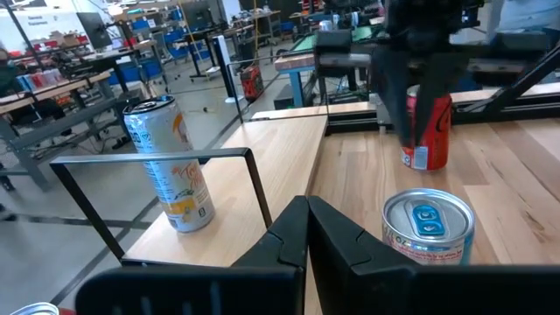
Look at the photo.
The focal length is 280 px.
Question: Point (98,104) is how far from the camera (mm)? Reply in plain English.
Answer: Looking through the camera, point (98,104) is about 3212 mm away.

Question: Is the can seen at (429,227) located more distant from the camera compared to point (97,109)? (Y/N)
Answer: N

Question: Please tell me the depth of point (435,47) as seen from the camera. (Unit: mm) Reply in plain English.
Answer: Looking through the camera, point (435,47) is about 237 mm away.

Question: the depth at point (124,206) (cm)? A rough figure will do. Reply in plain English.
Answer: The distance from the camera to point (124,206) is 218 cm.

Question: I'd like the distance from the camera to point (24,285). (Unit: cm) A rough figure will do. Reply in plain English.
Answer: From the viewpoint of this photo, point (24,285) is 162 cm away.

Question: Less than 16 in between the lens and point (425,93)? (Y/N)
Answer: Y

